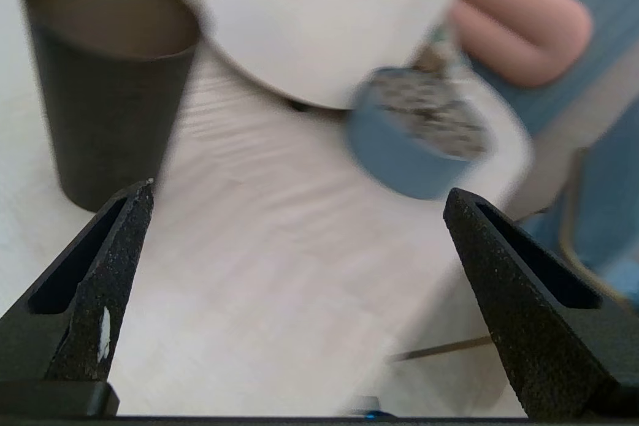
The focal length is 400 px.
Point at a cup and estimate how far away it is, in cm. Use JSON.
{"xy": [107, 100], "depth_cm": 17.9}
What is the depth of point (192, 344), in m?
0.208
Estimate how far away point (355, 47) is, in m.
0.321
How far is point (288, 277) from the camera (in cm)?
25.8
